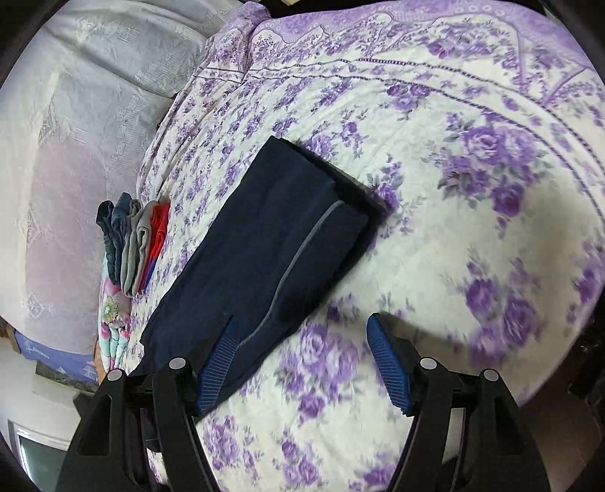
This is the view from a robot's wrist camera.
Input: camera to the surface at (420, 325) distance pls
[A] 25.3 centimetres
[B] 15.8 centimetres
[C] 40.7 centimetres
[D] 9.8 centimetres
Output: [D] 9.8 centimetres
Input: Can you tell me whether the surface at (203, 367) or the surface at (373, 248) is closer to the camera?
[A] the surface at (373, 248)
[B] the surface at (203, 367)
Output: [B] the surface at (203, 367)
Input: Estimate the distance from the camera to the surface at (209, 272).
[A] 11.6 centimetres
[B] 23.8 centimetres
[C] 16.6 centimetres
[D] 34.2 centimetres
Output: [B] 23.8 centimetres
